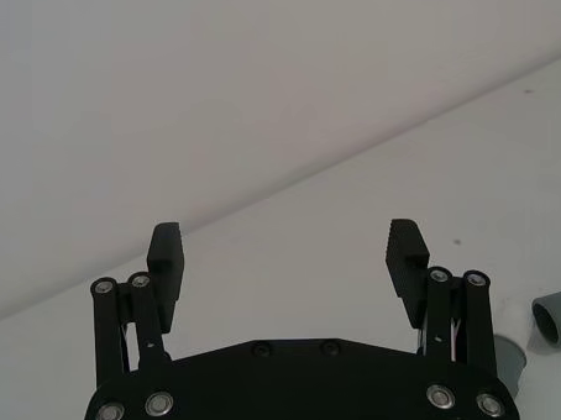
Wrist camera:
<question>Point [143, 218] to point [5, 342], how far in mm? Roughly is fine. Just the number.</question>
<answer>125</answer>
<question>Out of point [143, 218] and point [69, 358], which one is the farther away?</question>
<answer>point [143, 218]</answer>
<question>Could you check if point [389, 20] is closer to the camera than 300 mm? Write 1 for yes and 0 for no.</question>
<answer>0</answer>
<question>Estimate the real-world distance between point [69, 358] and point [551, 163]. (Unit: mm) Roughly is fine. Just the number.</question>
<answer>406</answer>
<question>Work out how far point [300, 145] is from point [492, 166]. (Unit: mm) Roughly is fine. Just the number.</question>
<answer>168</answer>
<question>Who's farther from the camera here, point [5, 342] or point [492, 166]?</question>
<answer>point [492, 166]</answer>
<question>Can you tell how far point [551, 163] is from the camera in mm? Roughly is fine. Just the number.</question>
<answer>421</answer>
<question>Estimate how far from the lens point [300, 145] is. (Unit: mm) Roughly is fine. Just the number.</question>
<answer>438</answer>
